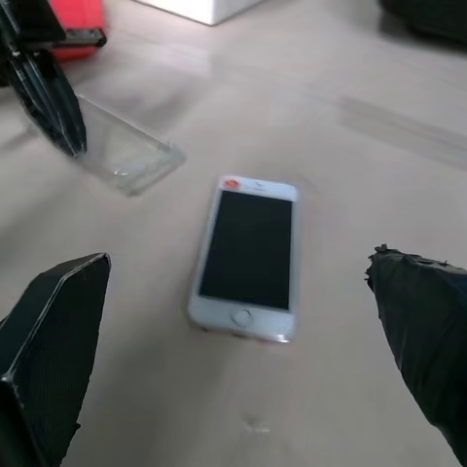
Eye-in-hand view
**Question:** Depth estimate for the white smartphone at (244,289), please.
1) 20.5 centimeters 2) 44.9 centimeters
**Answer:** 1

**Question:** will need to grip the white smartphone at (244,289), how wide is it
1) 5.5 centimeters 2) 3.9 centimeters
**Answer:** 1

